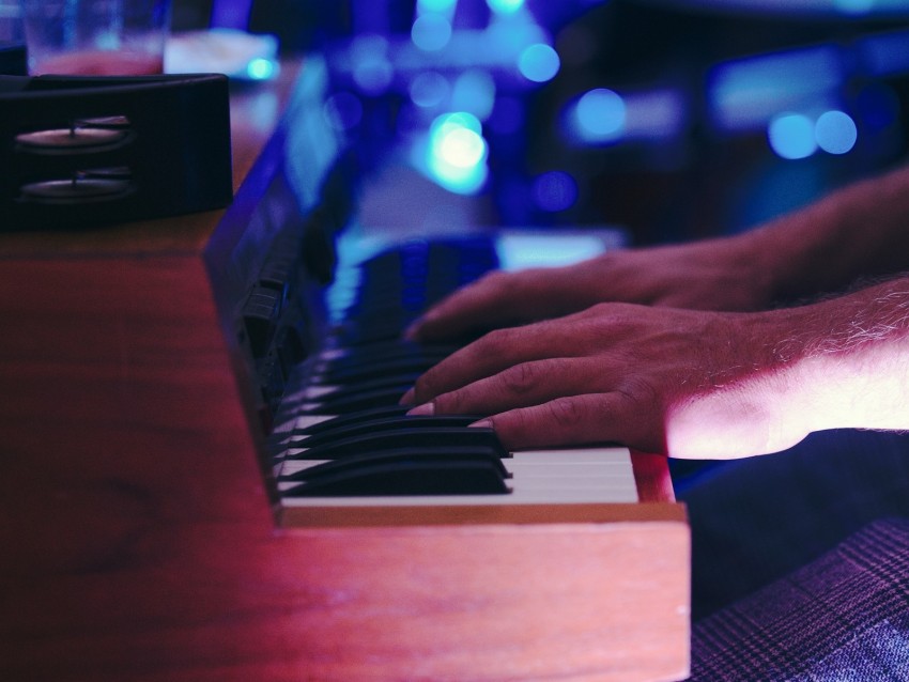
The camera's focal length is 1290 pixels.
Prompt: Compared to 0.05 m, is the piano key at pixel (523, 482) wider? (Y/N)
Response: N

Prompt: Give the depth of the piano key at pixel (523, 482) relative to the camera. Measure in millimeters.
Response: 532 mm

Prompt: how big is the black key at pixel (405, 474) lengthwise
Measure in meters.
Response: 0.091 m

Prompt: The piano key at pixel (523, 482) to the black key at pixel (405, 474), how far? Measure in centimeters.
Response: 4.9 cm

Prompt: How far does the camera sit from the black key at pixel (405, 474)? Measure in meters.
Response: 0.527 m

